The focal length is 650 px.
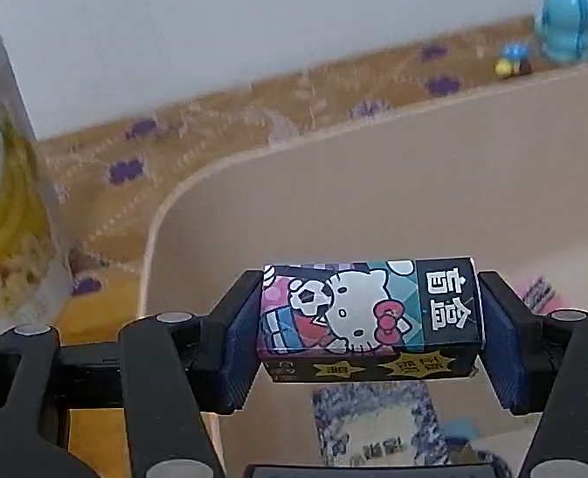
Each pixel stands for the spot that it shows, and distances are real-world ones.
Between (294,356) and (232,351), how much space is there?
2.4cm

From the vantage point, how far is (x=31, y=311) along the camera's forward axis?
36.0 centimetres

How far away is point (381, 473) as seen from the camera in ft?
0.22

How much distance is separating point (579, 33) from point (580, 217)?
229mm

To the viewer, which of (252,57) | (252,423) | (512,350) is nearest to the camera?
(512,350)

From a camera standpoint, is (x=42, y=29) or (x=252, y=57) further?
(x=252, y=57)

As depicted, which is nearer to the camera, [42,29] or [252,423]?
[252,423]

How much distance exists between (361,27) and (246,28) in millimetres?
98

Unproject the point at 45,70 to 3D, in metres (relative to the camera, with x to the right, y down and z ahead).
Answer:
(-0.207, -0.131, 0.496)

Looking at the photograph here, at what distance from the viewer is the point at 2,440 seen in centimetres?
7.0

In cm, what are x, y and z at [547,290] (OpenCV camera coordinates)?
(11.7, 2.7, 28.9)

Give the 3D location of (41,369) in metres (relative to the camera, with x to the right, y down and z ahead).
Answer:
(-0.037, 0.020, 0.089)

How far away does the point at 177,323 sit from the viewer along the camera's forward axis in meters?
0.11

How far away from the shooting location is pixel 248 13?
0.50 metres

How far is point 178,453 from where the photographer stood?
0.07 meters

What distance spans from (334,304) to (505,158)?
0.17 m

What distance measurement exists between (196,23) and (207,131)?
0.293ft

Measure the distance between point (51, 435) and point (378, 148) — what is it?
0.656 feet

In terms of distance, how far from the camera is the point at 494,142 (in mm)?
268

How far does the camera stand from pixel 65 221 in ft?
1.46

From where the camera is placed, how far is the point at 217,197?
25.4 centimetres

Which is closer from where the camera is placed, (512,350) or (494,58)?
(512,350)

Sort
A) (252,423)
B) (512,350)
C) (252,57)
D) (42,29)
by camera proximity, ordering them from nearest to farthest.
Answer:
(512,350) < (252,423) < (42,29) < (252,57)
